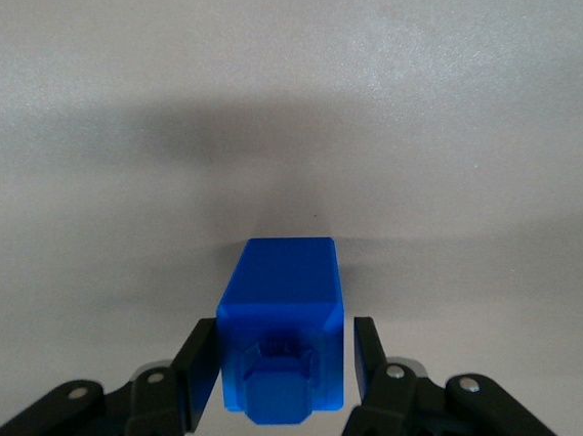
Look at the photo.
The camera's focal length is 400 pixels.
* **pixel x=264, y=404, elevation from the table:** 8.6 centimetres
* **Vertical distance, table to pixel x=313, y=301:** 6.6 centimetres
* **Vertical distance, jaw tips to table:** 5.8 centimetres
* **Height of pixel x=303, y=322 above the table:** 7.2 centimetres
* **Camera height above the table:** 19.6 centimetres
